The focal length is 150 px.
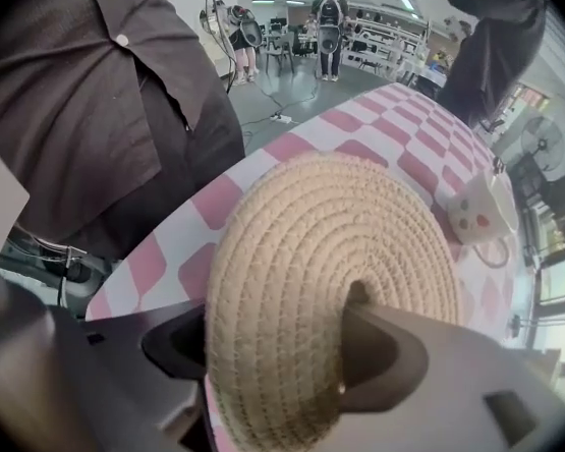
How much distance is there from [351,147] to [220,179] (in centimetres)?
21.8

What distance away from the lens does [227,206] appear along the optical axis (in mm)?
194

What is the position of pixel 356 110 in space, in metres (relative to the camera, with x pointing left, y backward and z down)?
(-0.168, -0.279, -0.260)

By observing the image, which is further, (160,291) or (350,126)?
(350,126)

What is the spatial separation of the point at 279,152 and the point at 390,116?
11.73 inches

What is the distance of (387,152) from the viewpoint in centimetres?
22.3

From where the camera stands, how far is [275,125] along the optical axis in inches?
60.26

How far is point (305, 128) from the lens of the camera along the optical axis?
252mm

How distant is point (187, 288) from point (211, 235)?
0.069 meters

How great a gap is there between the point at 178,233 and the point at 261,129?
1688 mm

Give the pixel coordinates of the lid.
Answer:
(326, 274)

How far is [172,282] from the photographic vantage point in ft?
0.514

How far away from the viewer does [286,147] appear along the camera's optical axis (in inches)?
9.20

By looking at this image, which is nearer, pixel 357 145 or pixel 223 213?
pixel 223 213

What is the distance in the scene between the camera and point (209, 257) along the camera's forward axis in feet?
0.552

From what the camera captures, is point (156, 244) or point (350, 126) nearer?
point (156, 244)

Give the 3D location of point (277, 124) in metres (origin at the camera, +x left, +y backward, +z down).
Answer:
(0.053, -1.537, -1.133)

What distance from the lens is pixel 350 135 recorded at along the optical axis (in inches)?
9.47
